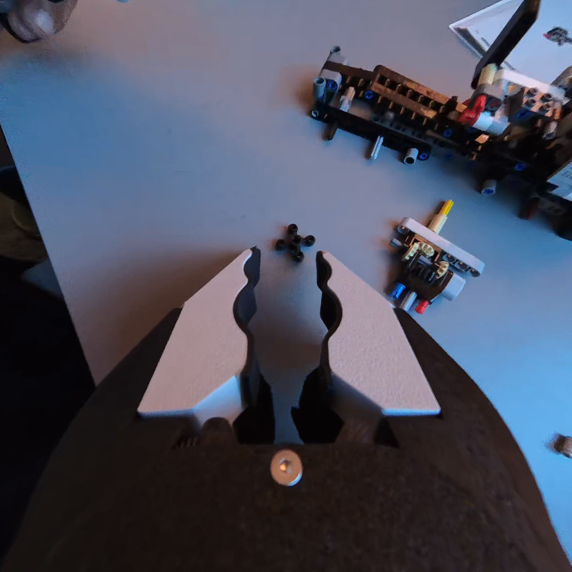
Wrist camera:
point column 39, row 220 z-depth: 15.7 centimetres
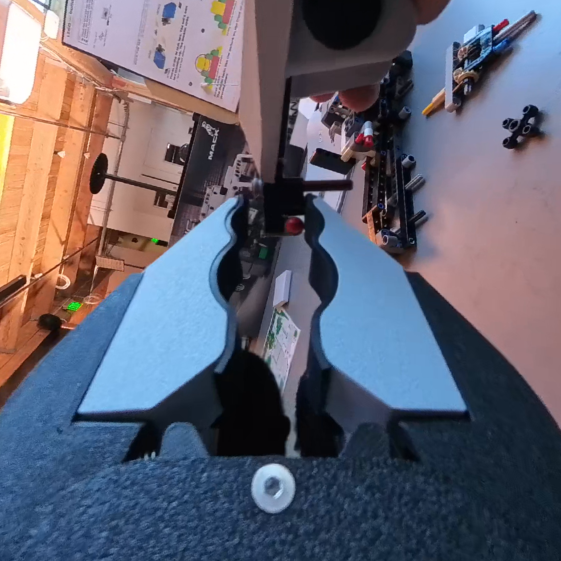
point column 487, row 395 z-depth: 6.9 centimetres
